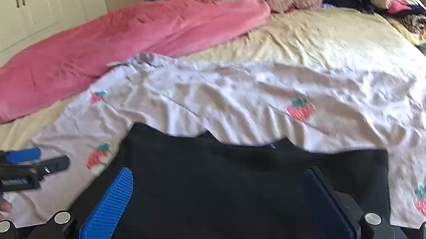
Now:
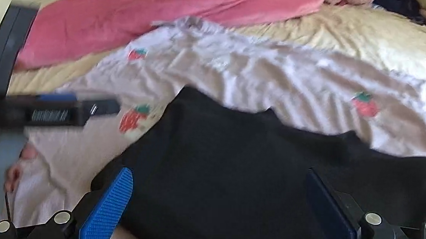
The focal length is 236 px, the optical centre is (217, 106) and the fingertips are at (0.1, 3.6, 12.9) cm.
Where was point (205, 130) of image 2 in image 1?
[151, 158]
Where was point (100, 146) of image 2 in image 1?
[72, 183]
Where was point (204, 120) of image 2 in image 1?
[152, 150]
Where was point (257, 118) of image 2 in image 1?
[197, 141]
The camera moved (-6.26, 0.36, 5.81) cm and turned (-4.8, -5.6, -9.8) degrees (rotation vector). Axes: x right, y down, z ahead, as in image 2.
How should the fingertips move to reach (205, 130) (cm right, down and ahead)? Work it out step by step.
In image 1: (151, 158)
Lens distortion: too large to triangulate
Depth by eye ~ 30.4 cm
Right of the camera = (x - centre x) * depth / focal length = (205 - 217) * 30.4 / 236 = -1.5 cm
Down from the camera = (y - centre y) * depth / focal length = (130 - 106) * 30.4 / 236 = 3.1 cm
Offset = (right, down, depth) - fingertips = (-1.5, 3.1, 30.4) - (0.1, 3.6, 12.9) = (-1.6, -0.5, 17.5) cm
Between the fingers? no
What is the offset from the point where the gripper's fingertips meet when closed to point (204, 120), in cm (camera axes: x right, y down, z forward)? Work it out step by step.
In image 1: (152, 150)
Lens distortion: too large to triangulate
Depth by eye ~ 32.0 cm
Right of the camera = (x - centre x) * depth / focal length = (204 - 217) * 32.0 / 236 = -1.8 cm
Down from the camera = (y - centre y) * depth / focal length = (120 - 106) * 32.0 / 236 = 1.9 cm
Offset = (right, down, depth) - fingertips = (-1.8, 1.9, 32.0) - (0.1, 3.6, 12.9) = (-1.9, -1.7, 19.1) cm
Between the fingers? no
